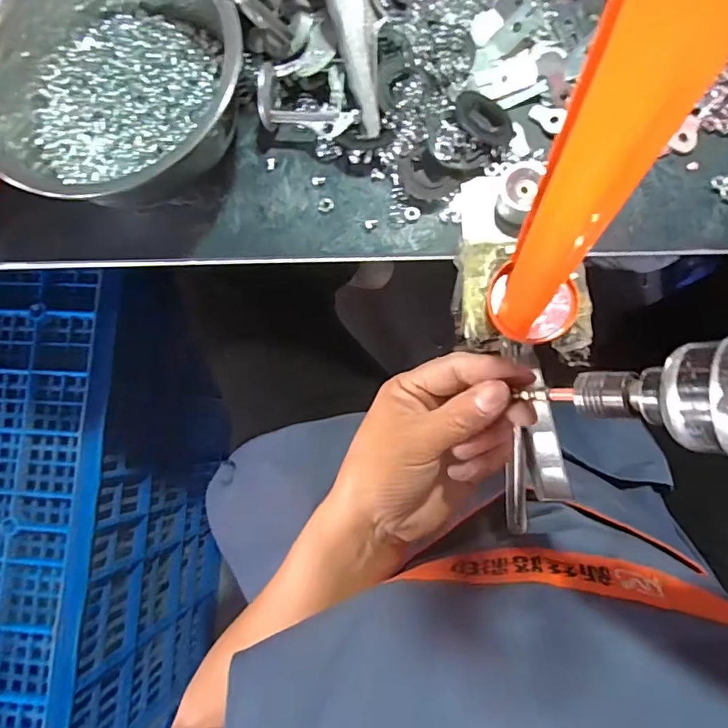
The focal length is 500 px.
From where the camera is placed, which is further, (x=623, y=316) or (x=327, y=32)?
(x=623, y=316)

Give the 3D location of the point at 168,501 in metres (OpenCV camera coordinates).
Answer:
(-0.294, 0.205, 0.767)

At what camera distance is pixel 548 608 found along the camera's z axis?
9.60 inches

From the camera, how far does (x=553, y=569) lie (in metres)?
0.27

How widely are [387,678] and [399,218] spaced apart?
0.28m

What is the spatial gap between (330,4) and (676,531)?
0.48 metres

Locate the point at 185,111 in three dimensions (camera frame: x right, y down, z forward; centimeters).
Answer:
(-13.4, -19.1, 38.0)

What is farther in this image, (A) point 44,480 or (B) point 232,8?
(A) point 44,480

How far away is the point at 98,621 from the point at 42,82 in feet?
1.82

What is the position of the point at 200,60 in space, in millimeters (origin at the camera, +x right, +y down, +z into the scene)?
(-122, -227, 375)

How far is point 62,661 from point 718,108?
76.8 centimetres

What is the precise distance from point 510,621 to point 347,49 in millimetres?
361

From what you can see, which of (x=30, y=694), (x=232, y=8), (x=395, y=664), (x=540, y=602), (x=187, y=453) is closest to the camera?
(x=395, y=664)

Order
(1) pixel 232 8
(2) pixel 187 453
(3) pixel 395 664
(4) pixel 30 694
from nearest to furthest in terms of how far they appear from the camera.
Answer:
(3) pixel 395 664 < (1) pixel 232 8 < (4) pixel 30 694 < (2) pixel 187 453

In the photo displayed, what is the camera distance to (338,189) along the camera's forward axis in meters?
0.38

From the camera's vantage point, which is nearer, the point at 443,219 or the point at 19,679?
the point at 443,219

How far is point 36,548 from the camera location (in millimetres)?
558

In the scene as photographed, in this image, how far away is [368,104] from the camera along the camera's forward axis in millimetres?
354

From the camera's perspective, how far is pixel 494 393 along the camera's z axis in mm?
242

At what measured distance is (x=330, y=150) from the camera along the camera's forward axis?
0.38 meters

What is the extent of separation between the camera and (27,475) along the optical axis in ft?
1.89

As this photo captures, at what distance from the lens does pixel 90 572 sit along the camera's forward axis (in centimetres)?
57.0

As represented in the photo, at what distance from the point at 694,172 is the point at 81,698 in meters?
0.78
